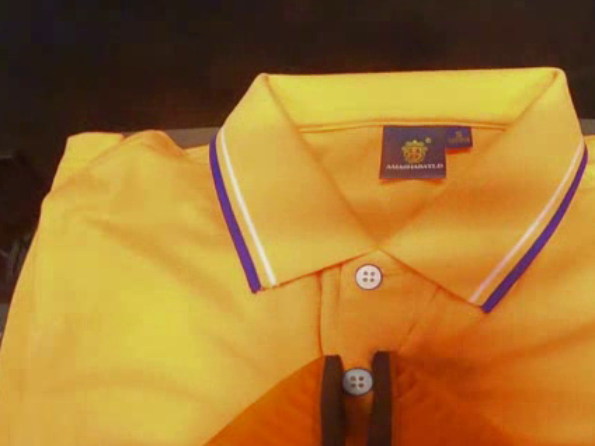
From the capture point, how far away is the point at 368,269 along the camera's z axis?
0.574ft

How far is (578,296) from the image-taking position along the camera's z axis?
0.148 metres

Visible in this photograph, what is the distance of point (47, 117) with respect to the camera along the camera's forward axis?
634mm

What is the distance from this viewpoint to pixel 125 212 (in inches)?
8.08

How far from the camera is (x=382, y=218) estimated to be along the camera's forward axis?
0.190 meters

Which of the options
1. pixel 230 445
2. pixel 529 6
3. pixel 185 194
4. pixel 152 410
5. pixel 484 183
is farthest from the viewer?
pixel 529 6

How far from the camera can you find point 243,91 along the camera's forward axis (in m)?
0.586

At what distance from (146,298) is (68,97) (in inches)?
21.83

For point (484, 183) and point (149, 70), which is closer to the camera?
point (484, 183)

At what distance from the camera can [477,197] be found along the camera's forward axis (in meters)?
0.176

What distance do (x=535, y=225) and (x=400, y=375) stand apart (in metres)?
0.090

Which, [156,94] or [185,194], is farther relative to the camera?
[156,94]

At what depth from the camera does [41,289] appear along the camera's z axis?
187 millimetres

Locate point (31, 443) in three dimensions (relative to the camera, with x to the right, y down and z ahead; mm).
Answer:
(-111, 104, 143)

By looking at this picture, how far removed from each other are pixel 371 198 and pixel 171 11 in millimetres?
420

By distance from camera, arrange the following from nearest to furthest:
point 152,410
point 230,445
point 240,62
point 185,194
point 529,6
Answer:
point 230,445
point 152,410
point 185,194
point 529,6
point 240,62

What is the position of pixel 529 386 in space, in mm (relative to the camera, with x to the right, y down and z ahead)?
(77, 67, 135)

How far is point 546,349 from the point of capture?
142mm

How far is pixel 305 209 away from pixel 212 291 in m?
0.054

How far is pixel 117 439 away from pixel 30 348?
0.063m

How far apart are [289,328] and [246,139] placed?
0.346 feet

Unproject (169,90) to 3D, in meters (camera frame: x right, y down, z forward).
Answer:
(-0.179, -0.201, 0.585)

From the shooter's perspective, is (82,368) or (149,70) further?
(149,70)
